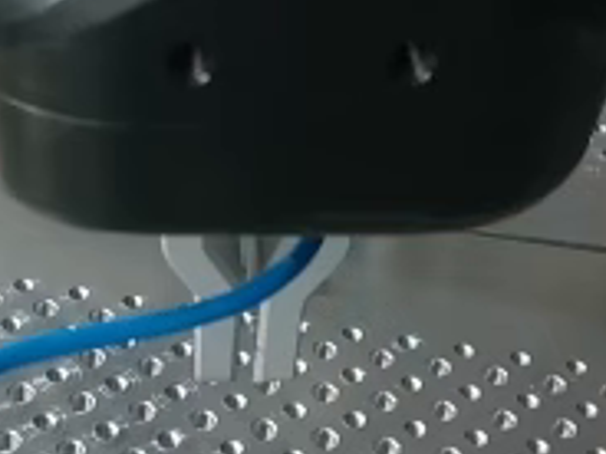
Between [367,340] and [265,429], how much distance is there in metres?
0.06

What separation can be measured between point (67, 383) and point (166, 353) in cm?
3.6

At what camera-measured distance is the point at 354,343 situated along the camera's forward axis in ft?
1.18

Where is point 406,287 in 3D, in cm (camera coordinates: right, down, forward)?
(3.9, 2.3, 38.7)

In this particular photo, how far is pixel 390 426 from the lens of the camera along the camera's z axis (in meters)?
0.33

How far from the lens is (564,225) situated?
0.43 m

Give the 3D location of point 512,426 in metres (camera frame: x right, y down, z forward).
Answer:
(0.069, 0.067, 0.343)

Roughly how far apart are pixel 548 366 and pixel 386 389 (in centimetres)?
6.3

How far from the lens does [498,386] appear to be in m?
0.36

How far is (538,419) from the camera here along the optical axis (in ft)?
1.14

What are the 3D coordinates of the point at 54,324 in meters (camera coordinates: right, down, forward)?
(-0.086, 0.033, 0.338)

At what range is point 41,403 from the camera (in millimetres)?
311

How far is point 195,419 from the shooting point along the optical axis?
31.8cm

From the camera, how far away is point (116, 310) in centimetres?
34.9

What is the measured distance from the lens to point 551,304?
1.296 feet
